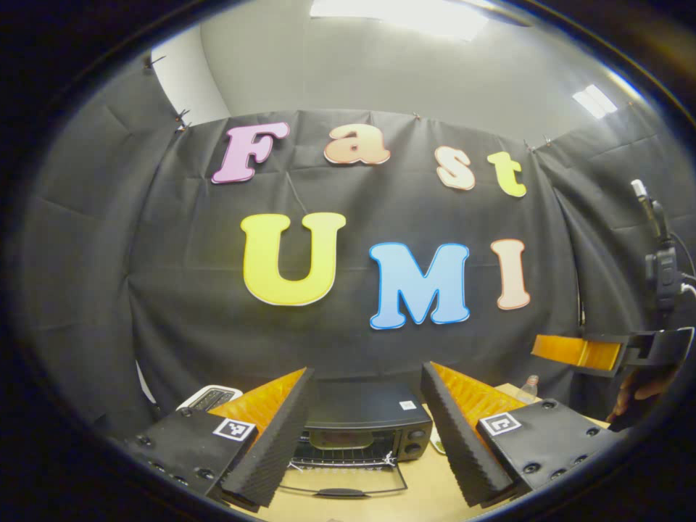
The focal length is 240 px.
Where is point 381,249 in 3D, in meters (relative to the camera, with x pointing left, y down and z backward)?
(-0.111, -0.045, -0.760)

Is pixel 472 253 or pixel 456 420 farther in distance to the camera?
pixel 472 253

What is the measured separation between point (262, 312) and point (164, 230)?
55.7 cm

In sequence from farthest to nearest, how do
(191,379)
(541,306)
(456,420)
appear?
(541,306)
(191,379)
(456,420)

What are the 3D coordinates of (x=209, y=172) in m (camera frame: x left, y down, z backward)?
(0.587, -0.420, -0.782)

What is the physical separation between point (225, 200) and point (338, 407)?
0.84m

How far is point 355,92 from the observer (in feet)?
5.30

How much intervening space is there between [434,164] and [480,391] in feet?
3.24

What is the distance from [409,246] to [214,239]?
2.257ft

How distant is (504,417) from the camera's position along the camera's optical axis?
2.17 inches

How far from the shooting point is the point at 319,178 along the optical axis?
0.82m

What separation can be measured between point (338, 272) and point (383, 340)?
0.948 ft

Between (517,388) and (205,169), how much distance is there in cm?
165.0

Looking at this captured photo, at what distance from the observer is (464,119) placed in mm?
1648

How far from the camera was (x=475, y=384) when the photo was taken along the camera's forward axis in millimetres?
98

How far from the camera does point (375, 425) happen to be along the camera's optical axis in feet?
1.12

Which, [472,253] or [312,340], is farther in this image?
[472,253]

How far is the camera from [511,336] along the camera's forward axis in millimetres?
713

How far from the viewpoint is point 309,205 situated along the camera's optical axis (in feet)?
2.60

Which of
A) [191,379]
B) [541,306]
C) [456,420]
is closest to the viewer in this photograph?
[456,420]

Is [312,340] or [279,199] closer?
[312,340]

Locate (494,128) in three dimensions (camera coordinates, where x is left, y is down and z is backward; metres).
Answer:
(-1.438, -1.533, -1.609)

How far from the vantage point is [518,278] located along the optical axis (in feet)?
2.47
